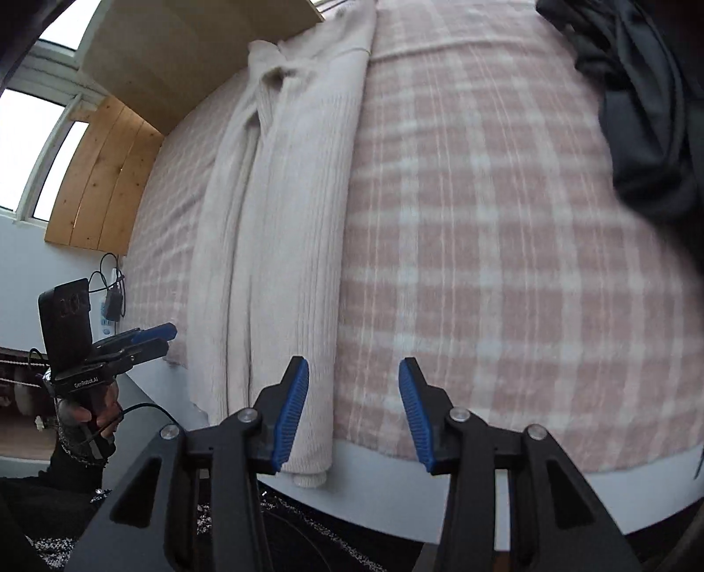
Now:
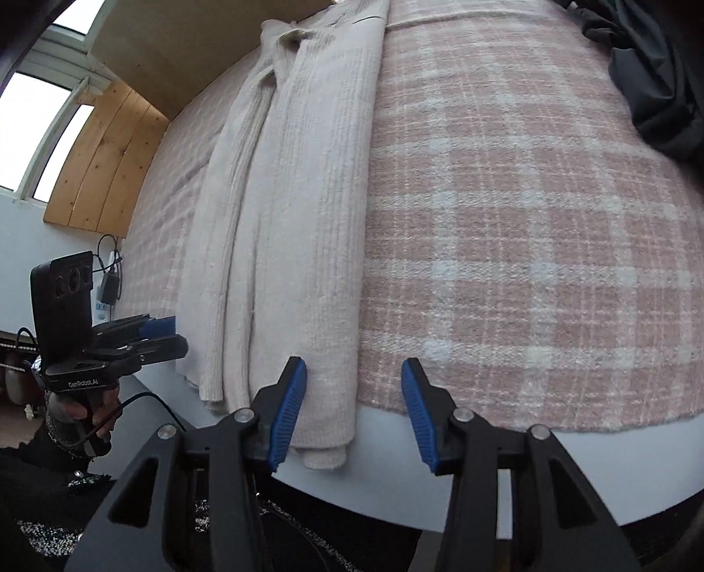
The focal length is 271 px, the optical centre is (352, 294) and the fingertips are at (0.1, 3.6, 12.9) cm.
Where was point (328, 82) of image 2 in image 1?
[311, 126]
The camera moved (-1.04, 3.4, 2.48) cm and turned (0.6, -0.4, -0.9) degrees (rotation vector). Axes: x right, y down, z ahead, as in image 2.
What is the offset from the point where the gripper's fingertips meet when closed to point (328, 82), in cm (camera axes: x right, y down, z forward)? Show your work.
Match in image 1: (311, 126)
Lens distortion: too large to triangulate
Depth ≈ 14.1 cm
Right of the camera ≈ -1.6 cm
Down from the camera ≈ -14.2 cm
From the fingertips = (right, down, depth) - fingertips = (-1.6, -14.2, 14.1) - (0.1, 3.6, 12.9) = (-1.7, -17.8, 1.2) cm
If I closed now, would that point be between the fingertips? no
